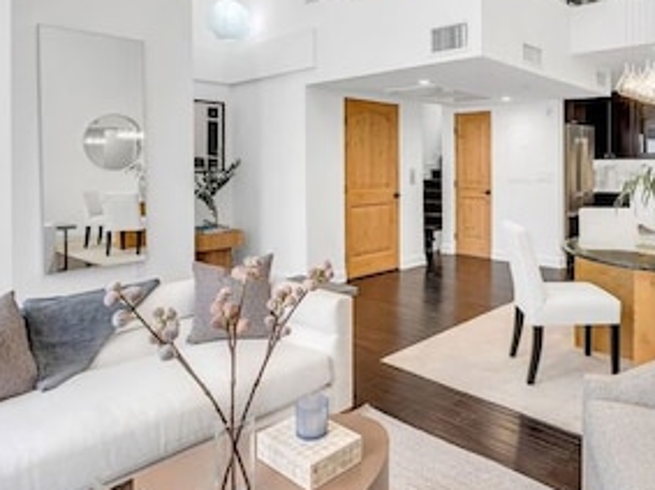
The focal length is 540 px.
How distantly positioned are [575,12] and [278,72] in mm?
3225

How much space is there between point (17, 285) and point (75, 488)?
74.3 inches

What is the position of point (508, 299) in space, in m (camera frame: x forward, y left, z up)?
(5.10, -1.79, -0.50)

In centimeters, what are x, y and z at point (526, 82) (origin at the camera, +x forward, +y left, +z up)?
(513, -210, 172)

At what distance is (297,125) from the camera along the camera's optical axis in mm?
5683

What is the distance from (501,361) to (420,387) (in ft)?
2.16

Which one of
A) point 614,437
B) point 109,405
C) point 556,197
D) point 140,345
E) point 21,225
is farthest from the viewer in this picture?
point 556,197

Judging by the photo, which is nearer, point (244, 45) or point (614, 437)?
point (614, 437)

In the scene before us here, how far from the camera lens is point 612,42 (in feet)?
15.6

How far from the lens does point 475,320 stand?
14.8ft

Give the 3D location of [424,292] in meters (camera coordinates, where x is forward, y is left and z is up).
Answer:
(5.61, -1.07, -0.45)

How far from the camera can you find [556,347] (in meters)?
3.75

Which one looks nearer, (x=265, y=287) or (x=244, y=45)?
(x=265, y=287)

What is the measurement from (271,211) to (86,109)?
2652 millimetres

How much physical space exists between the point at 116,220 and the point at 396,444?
7.88ft

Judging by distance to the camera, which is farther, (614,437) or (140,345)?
(140,345)

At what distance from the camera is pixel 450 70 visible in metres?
4.63

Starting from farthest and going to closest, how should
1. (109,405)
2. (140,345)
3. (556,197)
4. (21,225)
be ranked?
(556,197) > (21,225) > (140,345) > (109,405)

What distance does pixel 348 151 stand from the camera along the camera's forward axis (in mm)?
6212

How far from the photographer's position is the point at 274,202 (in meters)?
6.06

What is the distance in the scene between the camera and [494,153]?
714cm

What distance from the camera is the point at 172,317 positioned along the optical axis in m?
1.55

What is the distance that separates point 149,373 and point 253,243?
395cm
